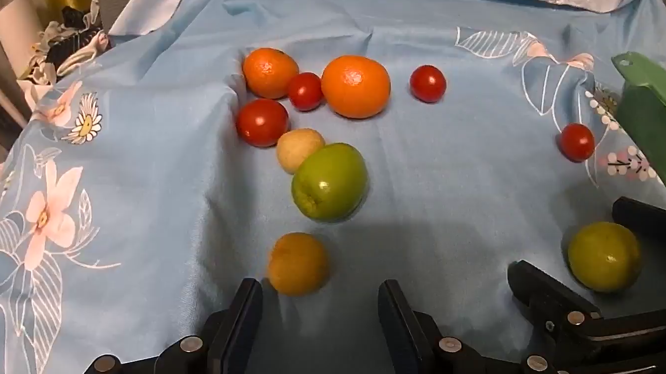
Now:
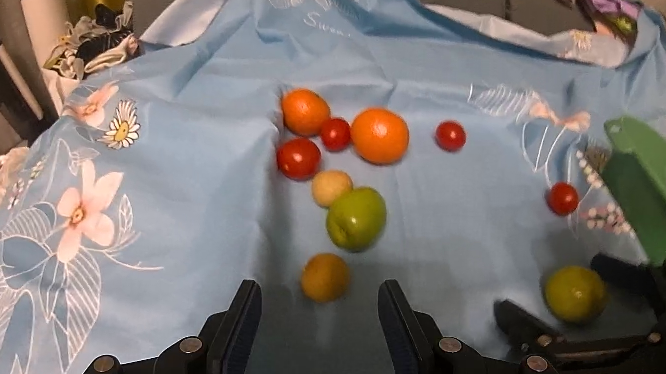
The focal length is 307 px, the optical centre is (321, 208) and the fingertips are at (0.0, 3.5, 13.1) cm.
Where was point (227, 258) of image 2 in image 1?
[180, 242]
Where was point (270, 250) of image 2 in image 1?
[222, 228]
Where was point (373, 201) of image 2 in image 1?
[348, 160]
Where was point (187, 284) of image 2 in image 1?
[144, 278]
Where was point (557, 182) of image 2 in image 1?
[568, 124]
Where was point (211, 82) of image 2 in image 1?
[173, 59]
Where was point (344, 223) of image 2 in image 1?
[311, 189]
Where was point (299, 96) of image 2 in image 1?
[260, 55]
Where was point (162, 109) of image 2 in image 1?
[122, 95]
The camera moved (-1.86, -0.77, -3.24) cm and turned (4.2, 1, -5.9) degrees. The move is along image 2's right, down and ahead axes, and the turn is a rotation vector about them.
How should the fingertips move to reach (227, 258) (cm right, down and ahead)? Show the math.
Same point in image 1: (180, 242)
Lens distortion: too large to triangulate
Estimated depth ≈ 16.5 cm
Right of the camera ≈ -5.3 cm
Down from the camera ≈ 2.8 cm
From the fingertips = (right, down, depth) - fingertips = (-5.3, 2.8, 16.5) - (0.0, 3.5, 13.1) = (-5.3, -0.7, 3.4) cm
Would the fingertips close on that exact spot? no
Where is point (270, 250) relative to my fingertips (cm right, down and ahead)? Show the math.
Same point in image 1: (222, 228)
Lens distortion: small
With the camera's turn undone = (222, 228) rotated by (-4.2, -1, 5.9) degrees = (213, 240)
Disparity in x = 213 - 270 = -57 px
Pixels from centre = 213 - 321 = -108 px
Depth = (focal length * move right - pixels from centre * move ahead) / disparity = (307 * (-1.86) - (-108) * (-3.24)) / (-57) = (-571.02 - 349.92) / (-57) = -920.94 / (-57) = 16.2 cm
Right of the camera = (x - centre x) * depth / focal length = (270 - 321) * 16.2 / 307 = -2.7 cm
Down from the camera = (y - centre y) * depth / focal length = (250 - 208) * 16.2 / 307 = 2.2 cm
From the fingertips = (right, down, depth) - fingertips = (-2.7, 2.2, 16.2) - (0.0, 3.5, 13.1) = (-2.7, -1.3, 3.1) cm
Would the fingertips close on that exact spot? no
